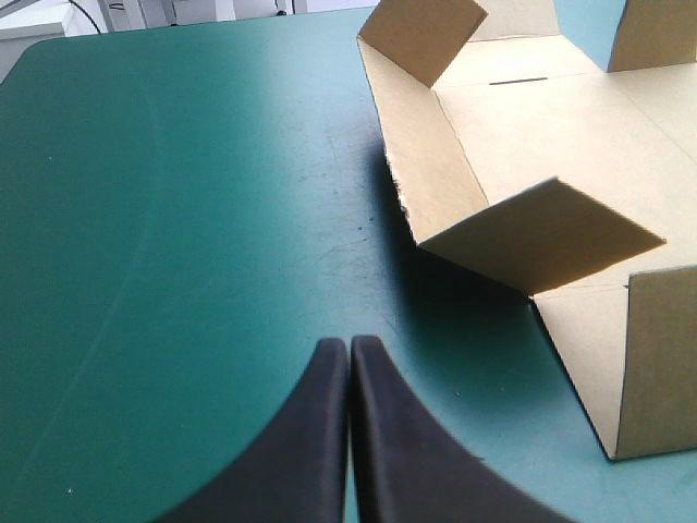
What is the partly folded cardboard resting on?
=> A green tabletop
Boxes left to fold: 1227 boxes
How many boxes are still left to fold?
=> 1227 boxes
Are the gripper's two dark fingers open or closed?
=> Closed
What's the left-right separation from the fingertips to the teal-green cover seen at 163,218 (mm)? Format: JSON Count left as positive.
=> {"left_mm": 138}
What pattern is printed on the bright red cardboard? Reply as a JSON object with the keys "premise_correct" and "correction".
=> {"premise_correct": false, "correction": "The cardboard is plain tan-brown, not bright red, and no printed pattern is visible on it."}
